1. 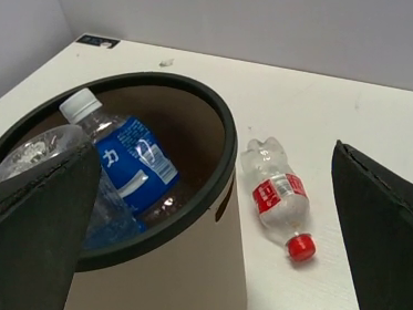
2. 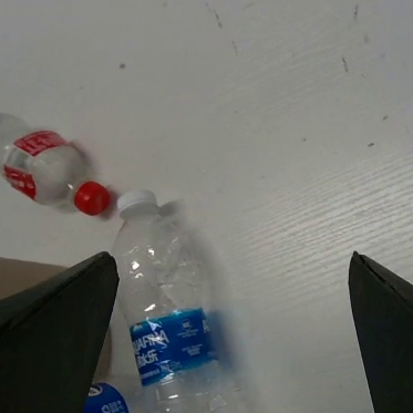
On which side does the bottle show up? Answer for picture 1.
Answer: right
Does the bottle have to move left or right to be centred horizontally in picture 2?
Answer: right
